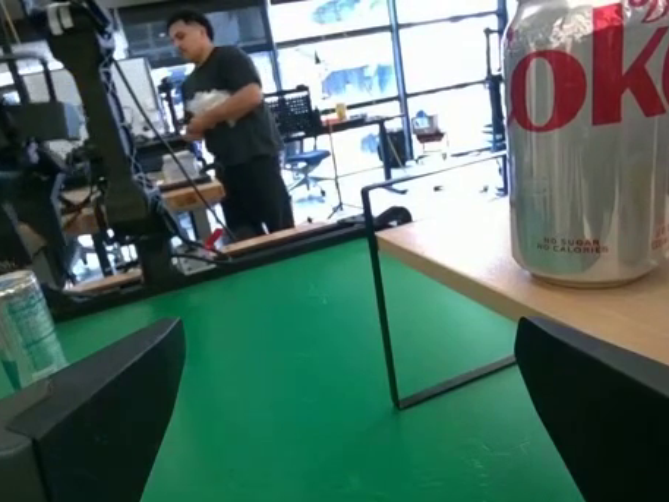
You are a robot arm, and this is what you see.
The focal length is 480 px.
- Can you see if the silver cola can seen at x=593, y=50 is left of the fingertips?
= No
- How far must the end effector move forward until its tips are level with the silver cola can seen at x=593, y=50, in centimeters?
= 8.6
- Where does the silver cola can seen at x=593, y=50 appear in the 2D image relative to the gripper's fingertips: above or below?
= Above
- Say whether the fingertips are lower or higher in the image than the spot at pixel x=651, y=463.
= Higher
